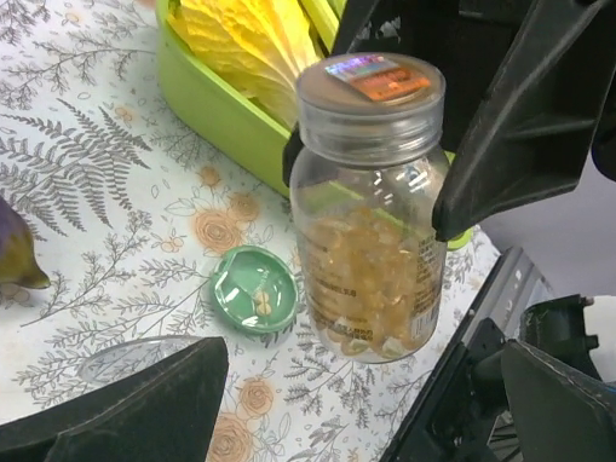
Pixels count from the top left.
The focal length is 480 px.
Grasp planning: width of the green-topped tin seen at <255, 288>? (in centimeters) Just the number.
7.0
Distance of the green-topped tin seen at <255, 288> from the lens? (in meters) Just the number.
0.383
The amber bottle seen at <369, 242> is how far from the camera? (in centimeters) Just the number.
13.2
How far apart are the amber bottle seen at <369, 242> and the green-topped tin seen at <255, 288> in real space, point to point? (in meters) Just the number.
0.268
